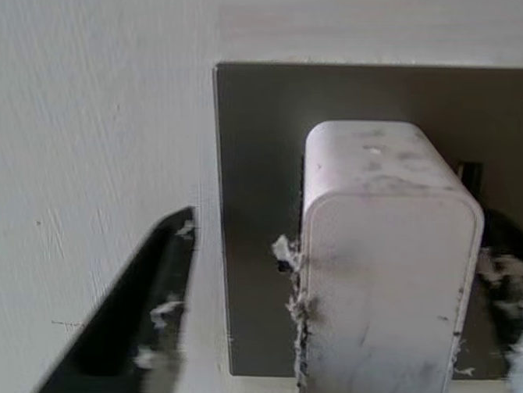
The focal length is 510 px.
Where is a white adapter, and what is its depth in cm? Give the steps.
Pixel: (391, 234)
Endpoints: (300, 282), (470, 288)
Apparent span = √((470 - 300)² + (288 - 282)²) = 170 px
Real span ≈ 2.9 cm
Distance from the camera = focal length × real span / apparent span = 510 × 2.9 / 170 = 8.7 cm
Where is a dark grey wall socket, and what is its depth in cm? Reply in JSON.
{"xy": [505, 117], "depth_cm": 11.5}
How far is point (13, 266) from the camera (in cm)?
14.6
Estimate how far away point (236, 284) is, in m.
0.14
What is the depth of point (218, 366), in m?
0.16
